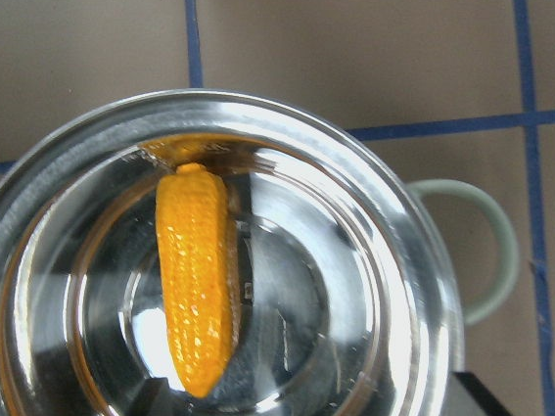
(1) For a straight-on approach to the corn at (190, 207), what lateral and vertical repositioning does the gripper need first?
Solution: That's 0.058 meters to the left and 0.058 meters up.
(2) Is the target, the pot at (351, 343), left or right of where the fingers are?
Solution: Going by the photo, right.
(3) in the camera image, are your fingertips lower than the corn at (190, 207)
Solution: Yes.
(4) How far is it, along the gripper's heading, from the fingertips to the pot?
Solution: Roughly 0.118 meters ahead of the tips.
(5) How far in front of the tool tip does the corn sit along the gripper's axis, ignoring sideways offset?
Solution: About 0.096 meters, forward only.
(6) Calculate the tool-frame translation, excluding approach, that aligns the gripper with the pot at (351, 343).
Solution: In the gripper's own frame, pointing the fingers straight at the pot at (351, 343) calls for a shift of 0.037 meters to the right and 0.028 meters down.
